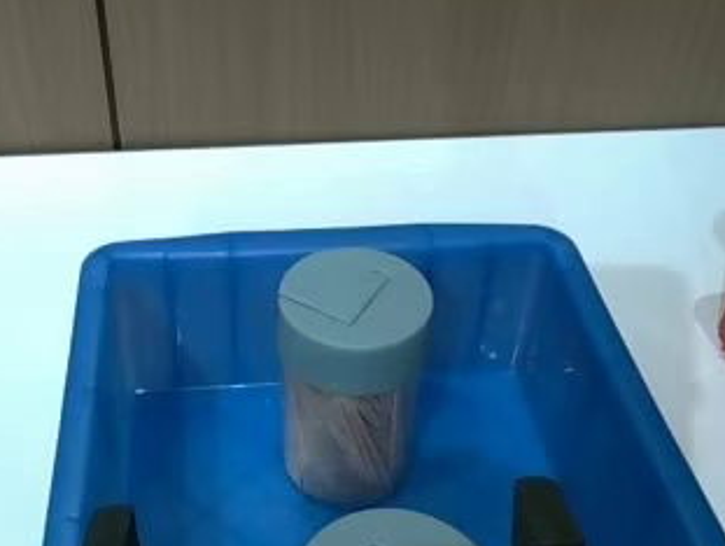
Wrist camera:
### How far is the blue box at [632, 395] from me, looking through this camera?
28.6 centimetres

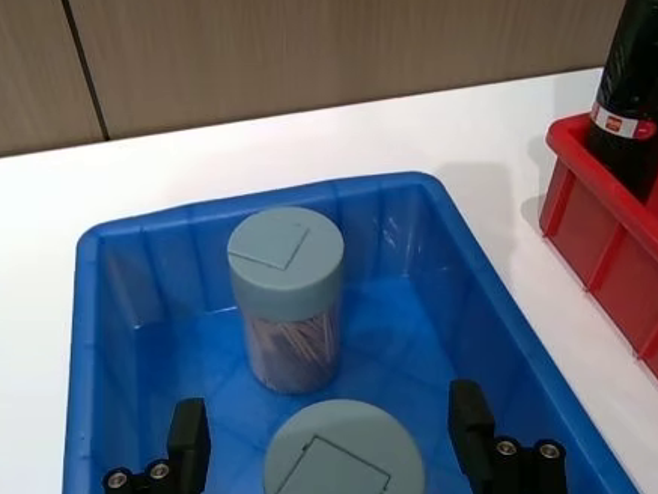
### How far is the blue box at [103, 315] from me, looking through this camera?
25.0 centimetres

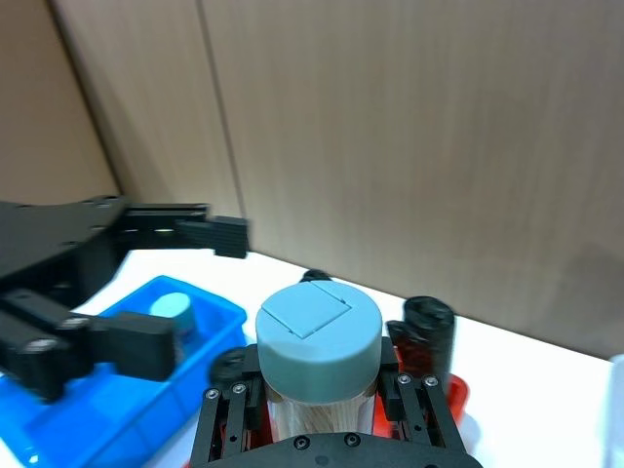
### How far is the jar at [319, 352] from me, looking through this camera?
12.2 centimetres

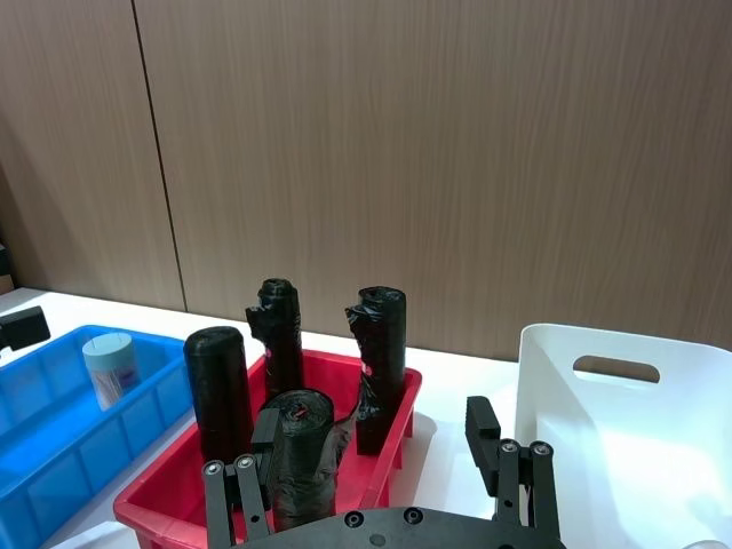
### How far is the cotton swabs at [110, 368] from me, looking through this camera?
48.8 centimetres

